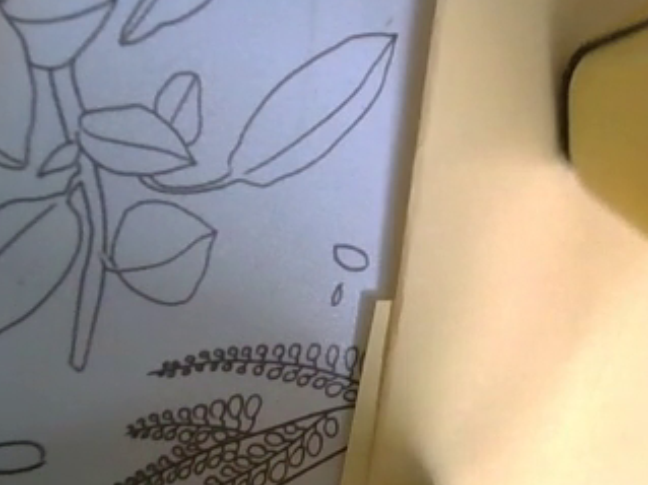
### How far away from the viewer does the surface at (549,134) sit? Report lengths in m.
Roughly 0.089 meters

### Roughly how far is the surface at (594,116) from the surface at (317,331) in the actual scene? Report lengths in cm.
Roughly 3.8 centimeters

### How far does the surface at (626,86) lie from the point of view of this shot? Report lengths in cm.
Roughly 7.7 centimeters

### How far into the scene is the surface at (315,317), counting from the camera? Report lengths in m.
Roughly 0.079 meters

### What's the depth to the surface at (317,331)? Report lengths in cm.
Roughly 8.0 centimeters

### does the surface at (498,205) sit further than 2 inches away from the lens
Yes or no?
Yes

